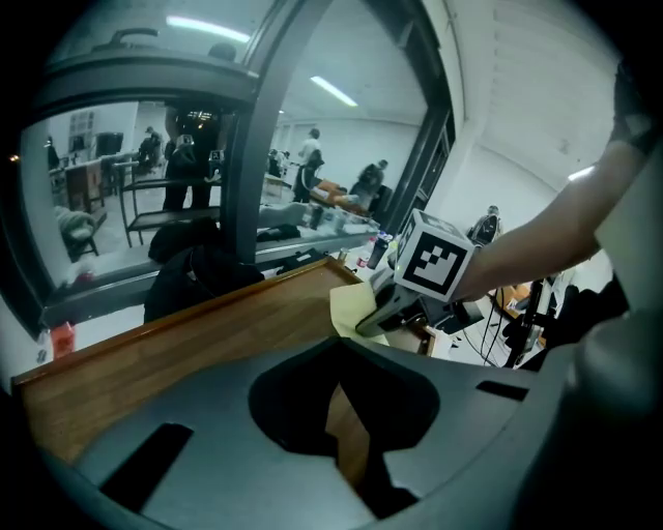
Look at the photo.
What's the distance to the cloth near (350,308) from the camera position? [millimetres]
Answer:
249 millimetres
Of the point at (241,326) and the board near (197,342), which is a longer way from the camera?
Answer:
the point at (241,326)
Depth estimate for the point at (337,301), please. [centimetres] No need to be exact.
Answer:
26 centimetres
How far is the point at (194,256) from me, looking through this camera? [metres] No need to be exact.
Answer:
0.38 metres
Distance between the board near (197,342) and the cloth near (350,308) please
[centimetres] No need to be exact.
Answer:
22 centimetres
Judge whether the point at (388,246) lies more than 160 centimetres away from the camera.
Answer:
no
